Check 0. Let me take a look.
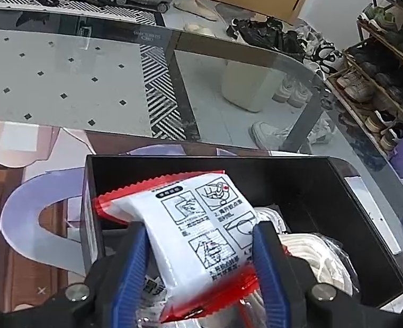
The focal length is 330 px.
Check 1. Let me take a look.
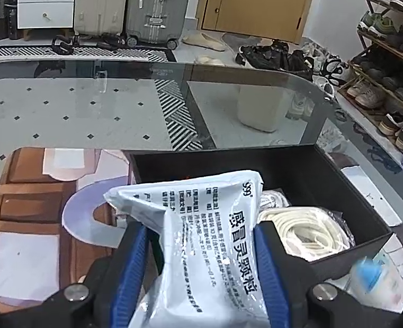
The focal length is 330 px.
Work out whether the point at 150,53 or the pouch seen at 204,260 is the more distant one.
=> point at 150,53
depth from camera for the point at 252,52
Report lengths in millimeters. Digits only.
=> 1201
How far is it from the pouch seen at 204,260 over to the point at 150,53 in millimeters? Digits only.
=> 1812
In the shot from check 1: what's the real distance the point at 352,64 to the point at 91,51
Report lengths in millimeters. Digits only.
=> 1532
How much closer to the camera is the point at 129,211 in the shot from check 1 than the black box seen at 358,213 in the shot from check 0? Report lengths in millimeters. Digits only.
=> 78
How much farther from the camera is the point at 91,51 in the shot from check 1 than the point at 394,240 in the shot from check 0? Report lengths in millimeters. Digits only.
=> 1356
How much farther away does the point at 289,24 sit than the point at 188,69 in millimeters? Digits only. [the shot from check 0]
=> 1929
